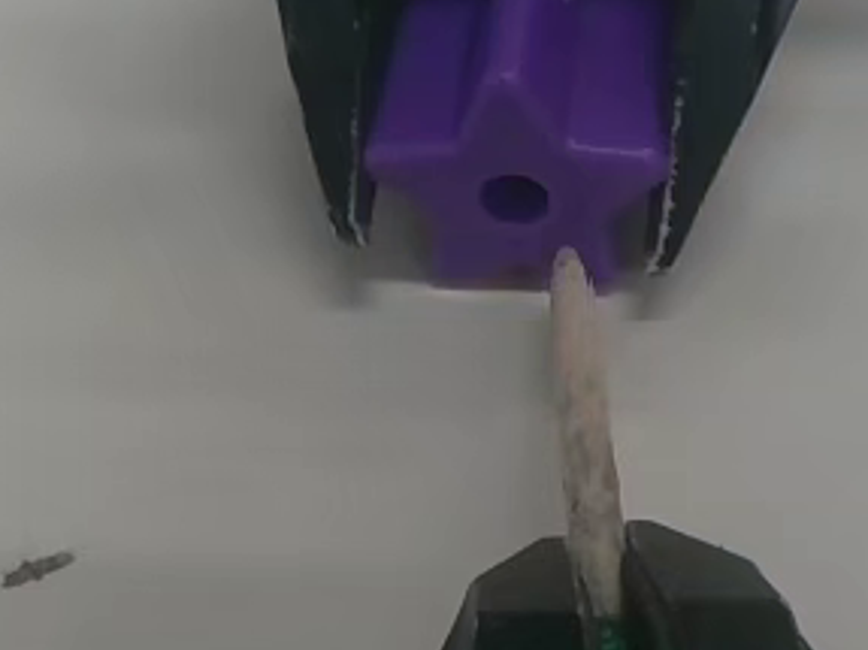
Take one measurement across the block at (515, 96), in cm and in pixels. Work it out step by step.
Real size ≈ 3.2 cm
Endpoints: (385, 96), (666, 96)
Apparent size = 666 − 385 = 281 px
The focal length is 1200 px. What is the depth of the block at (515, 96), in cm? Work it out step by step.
Depth = focal length × real size ÷ apparent size = 1200 × 3.2 ÷ 281 = 13.7 cm
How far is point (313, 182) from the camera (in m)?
0.16
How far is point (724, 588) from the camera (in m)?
0.08
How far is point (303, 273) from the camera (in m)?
0.15
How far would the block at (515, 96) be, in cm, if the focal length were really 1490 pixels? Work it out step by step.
Depth = focal length × real size ÷ apparent size = 1490 × 3.2 ÷ 281 = 17.0 cm
